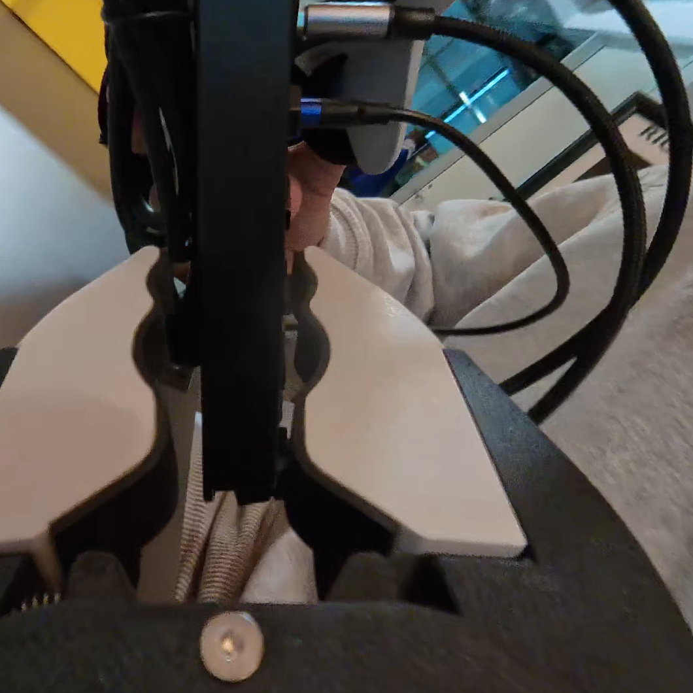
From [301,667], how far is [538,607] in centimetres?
2.8

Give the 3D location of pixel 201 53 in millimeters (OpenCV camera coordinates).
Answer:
(-28, -57, 93)

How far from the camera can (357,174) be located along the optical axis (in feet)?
7.361

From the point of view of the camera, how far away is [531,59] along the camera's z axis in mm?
136

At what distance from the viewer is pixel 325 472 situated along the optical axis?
0.243ft

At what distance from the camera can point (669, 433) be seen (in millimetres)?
276

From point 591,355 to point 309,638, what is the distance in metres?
0.144

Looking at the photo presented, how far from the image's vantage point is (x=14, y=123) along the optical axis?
24.6cm

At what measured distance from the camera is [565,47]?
4.476 metres

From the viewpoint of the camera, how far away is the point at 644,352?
0.297 metres

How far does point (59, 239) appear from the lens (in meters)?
0.226

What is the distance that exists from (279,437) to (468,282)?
0.973 ft

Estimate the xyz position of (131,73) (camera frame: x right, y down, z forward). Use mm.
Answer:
(-45, -57, 98)

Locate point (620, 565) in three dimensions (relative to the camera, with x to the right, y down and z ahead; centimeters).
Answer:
(3.0, 2.4, 7.1)

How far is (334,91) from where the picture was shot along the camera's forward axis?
188 millimetres
